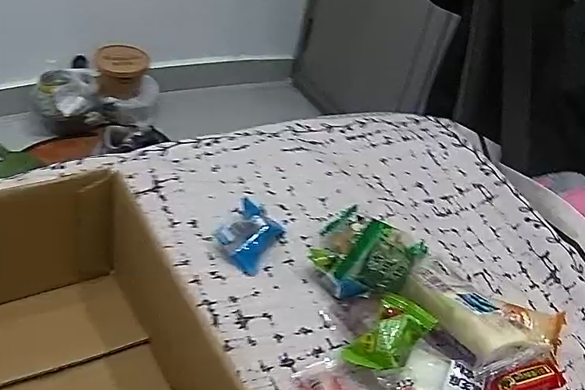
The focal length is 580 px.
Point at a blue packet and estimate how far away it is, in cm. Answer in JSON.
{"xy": [247, 236], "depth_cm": 45.4}
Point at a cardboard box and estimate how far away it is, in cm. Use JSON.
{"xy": [42, 296], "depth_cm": 40.7}
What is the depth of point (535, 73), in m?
0.515
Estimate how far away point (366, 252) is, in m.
0.405
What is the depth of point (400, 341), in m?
0.370
